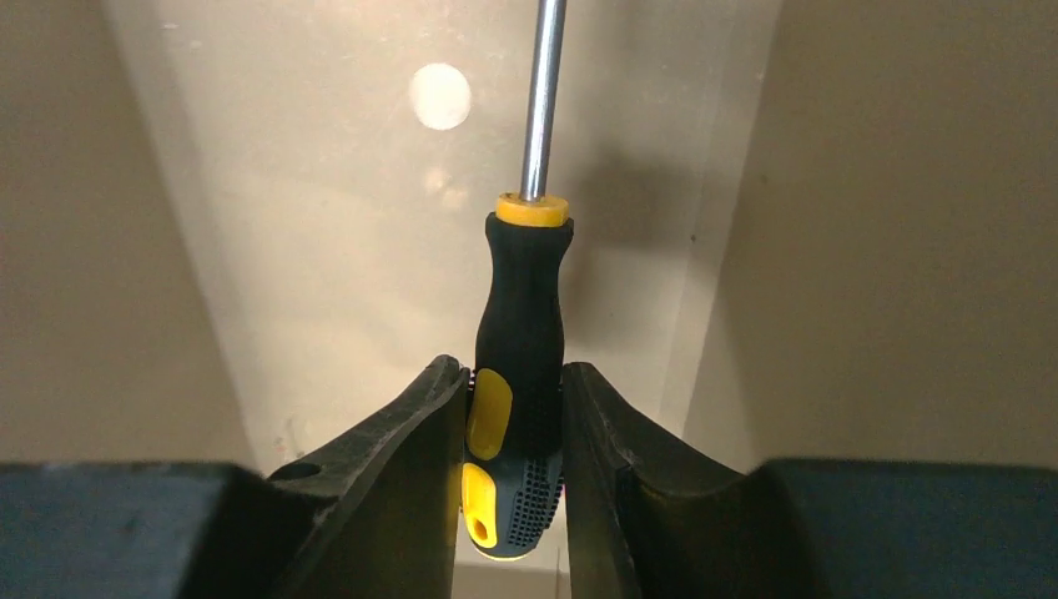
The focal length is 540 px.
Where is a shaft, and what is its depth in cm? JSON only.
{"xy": [534, 131], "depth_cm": 11.5}
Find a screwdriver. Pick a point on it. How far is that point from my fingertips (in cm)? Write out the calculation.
Where the fingertips would meet: at (513, 365), depth ≈ 14.9 cm
Screwdriver: at (512, 452), depth ≈ 13.0 cm
Ahead = object depth − fingertip depth = 13.0 − 14.9 = -1.9 cm
Right of the fingertips ≈ 0.0 cm
Down from the fingertips ≈ 1.8 cm
Distance = √(ahead² + right² + down²) = √((-1.9)² + 0.0² + 1.8²) = 2.6 cm
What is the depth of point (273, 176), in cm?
18.5
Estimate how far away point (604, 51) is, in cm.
15.6
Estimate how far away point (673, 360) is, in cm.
21.2
